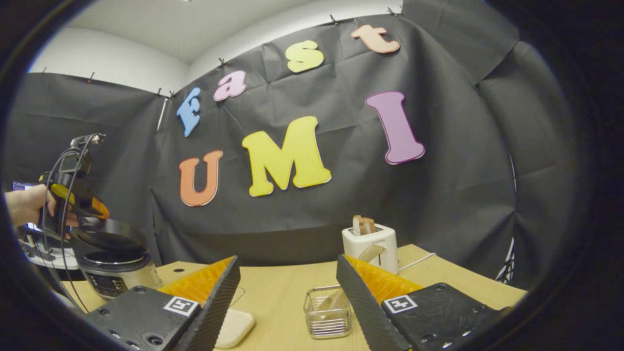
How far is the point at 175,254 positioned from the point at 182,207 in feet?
1.172

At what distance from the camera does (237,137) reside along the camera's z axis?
0.890 metres

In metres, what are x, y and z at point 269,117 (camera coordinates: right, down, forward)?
(-0.182, -0.301, 0.848)

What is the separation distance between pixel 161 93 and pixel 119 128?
565 millimetres

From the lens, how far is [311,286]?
49.3cm

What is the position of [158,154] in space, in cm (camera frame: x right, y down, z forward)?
(-103.3, -18.8, 104.9)

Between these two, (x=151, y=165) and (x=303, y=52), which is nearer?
(x=303, y=52)

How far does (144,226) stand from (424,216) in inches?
58.38

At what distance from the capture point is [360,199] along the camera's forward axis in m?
0.684

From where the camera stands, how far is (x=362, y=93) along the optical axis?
0.731 m

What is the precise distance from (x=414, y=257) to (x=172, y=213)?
119.9 centimetres

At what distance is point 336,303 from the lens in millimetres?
255

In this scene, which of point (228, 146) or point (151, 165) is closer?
point (228, 146)

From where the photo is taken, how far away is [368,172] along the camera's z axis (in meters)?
0.678

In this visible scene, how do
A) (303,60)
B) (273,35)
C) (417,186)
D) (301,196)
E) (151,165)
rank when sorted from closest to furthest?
(417,186)
(301,196)
(303,60)
(151,165)
(273,35)

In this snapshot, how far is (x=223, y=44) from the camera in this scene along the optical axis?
1816 mm

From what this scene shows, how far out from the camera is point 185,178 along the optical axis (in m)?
0.939

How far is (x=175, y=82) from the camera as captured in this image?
1.760m

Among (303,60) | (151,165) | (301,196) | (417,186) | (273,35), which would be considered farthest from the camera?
(273,35)

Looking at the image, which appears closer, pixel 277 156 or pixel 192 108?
pixel 277 156

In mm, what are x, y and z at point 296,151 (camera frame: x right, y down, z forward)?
(-57, -107, 773)

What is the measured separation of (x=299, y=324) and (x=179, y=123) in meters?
1.387

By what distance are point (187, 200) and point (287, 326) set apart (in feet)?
2.956
